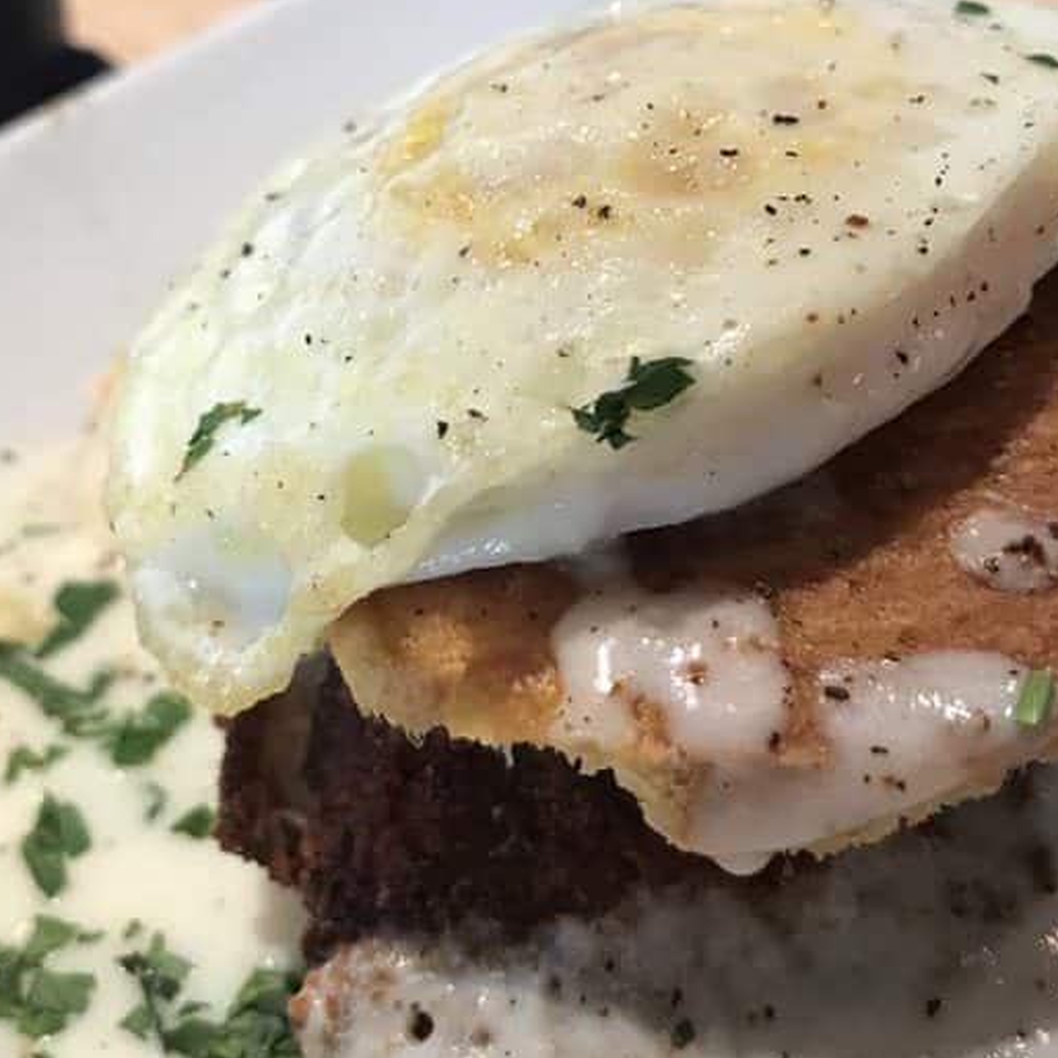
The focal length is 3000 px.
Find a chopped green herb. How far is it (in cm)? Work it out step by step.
Position in the image: (634, 399)
Endpoints: (586, 432), (687, 359)
Apparent span = √((687 − 586)² + (432 − 359)²) = 125 px
Physical span ≈ 1.1 cm
Distance = focal length × physical span / apparent span = 3000 × 1.1 / 125 = 26.4 cm
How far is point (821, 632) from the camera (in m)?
0.275
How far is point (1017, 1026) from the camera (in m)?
0.284
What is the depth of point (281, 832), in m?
0.314
